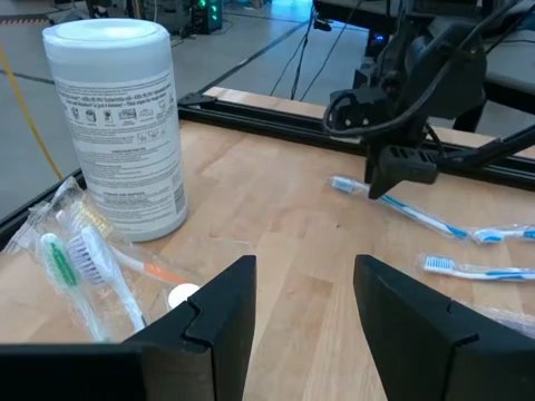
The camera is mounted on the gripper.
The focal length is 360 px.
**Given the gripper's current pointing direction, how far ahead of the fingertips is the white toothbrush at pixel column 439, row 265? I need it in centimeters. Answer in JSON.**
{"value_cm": 24.7}

